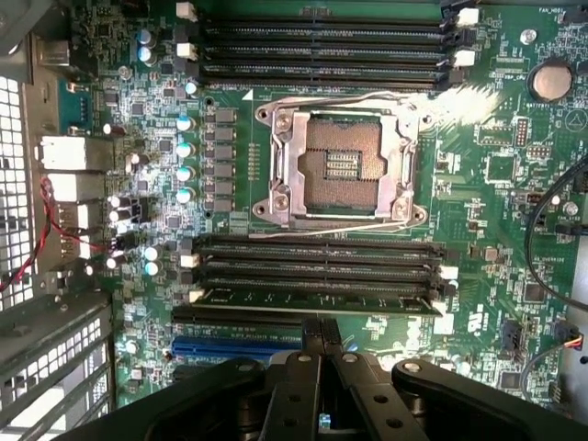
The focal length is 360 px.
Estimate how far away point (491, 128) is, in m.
0.204
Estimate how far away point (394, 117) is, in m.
0.200
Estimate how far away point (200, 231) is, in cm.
22.2
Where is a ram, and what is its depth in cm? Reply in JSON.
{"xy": [317, 296], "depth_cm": 21.5}
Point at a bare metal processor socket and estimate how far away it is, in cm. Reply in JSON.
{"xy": [336, 165], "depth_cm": 21.1}
